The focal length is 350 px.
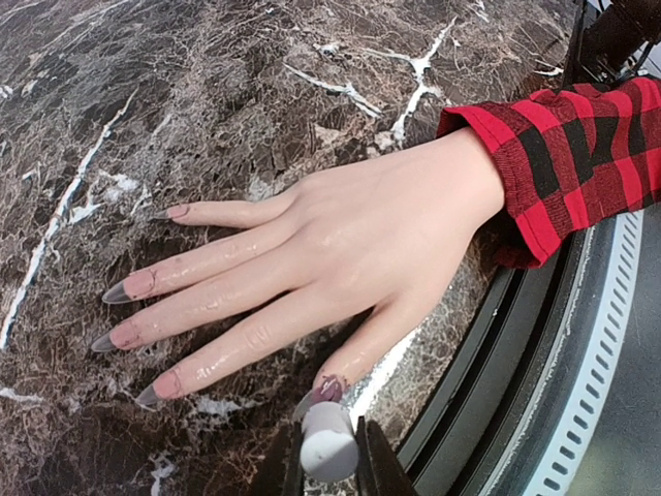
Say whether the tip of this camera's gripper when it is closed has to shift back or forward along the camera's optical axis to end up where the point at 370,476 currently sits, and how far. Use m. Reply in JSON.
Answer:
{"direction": "back", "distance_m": 0.028}

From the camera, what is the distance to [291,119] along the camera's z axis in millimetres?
197

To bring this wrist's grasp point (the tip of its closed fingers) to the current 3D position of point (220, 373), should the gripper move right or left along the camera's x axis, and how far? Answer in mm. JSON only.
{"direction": "left", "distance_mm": 41}

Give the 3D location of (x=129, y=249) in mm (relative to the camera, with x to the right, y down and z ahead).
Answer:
(-96, 0, 160)

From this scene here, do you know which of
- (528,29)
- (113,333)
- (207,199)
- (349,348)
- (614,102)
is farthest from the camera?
(528,29)

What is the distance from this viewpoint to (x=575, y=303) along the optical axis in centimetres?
18.8

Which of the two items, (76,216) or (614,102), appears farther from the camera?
(614,102)

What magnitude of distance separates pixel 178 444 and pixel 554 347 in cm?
21.2

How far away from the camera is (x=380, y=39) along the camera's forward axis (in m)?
0.23

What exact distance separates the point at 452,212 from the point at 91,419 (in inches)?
7.82

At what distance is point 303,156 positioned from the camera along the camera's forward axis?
0.19m

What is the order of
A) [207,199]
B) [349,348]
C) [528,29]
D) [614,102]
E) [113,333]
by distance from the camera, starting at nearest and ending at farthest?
[113,333], [349,348], [207,199], [614,102], [528,29]

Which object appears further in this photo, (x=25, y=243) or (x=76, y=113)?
(x=76, y=113)

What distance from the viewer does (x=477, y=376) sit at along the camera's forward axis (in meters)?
0.17

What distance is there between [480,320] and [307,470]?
0.14 metres

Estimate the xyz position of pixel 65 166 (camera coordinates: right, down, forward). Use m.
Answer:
(-0.150, -0.049, 0.166)

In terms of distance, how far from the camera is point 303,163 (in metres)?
0.19

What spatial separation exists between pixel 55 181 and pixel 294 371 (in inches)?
6.75

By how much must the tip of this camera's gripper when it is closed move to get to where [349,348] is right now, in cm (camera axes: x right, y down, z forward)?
(0.9, -1.3, 5.0)

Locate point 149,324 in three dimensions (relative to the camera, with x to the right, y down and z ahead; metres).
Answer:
(-0.065, 0.028, 0.122)

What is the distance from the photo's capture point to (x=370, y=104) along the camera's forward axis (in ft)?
0.69

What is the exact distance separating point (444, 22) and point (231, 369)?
0.31m

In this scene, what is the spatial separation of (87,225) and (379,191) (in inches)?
5.92

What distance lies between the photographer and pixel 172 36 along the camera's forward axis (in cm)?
20.6

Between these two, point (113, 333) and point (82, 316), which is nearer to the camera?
point (113, 333)

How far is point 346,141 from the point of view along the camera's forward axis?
198 mm

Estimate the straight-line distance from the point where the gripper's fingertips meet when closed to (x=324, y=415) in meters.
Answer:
0.007
